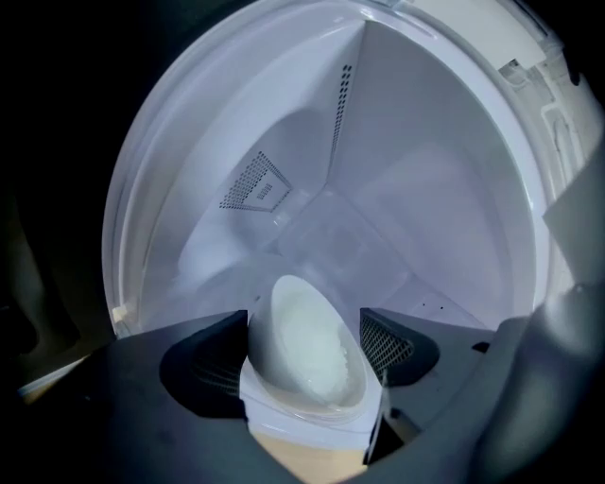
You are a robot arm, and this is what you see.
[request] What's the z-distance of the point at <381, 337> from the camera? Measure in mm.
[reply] Roughly 58 millimeters.
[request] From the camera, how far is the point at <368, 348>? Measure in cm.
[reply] Around 7.0 centimeters.
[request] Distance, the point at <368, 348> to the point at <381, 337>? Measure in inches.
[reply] Looks like 0.8 inches.
